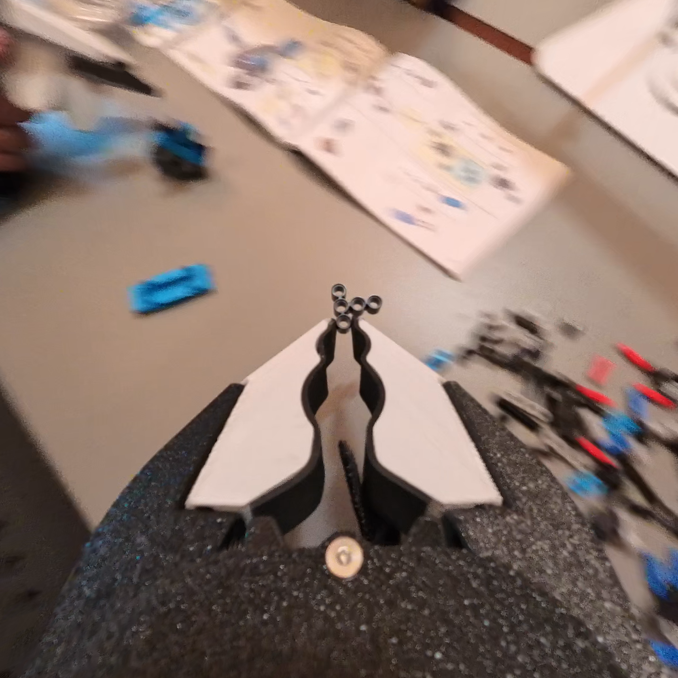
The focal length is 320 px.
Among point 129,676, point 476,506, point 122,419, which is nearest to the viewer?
point 129,676

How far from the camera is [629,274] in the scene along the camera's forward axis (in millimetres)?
205

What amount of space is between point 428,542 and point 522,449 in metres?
0.034

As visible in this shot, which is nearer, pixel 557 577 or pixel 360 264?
pixel 557 577

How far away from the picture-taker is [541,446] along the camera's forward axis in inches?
6.88

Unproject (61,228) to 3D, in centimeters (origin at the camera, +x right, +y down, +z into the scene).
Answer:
(-22.8, -9.0, 27.7)

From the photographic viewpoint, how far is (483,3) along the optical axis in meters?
0.314

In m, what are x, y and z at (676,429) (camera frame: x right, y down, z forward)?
(0.184, 0.050, 0.165)

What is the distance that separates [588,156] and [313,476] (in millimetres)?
309

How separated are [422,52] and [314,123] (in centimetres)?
13.1

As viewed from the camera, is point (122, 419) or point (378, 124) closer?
point (122, 419)

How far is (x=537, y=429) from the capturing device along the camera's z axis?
0.176m

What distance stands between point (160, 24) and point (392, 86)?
0.279 meters

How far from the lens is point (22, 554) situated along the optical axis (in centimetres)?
17.0

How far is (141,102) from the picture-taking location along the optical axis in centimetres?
32.0

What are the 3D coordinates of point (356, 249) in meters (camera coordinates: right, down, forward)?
(0.014, -0.065, 0.237)

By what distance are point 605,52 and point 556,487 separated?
38.4 cm

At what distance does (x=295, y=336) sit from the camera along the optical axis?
8.60 inches

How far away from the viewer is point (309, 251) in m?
0.241

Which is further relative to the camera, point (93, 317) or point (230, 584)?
point (93, 317)

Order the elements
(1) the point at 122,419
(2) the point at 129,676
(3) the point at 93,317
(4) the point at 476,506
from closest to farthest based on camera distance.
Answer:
(2) the point at 129,676
(4) the point at 476,506
(1) the point at 122,419
(3) the point at 93,317

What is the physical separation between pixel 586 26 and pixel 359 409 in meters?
0.384

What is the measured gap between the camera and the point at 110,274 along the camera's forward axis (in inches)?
10.02
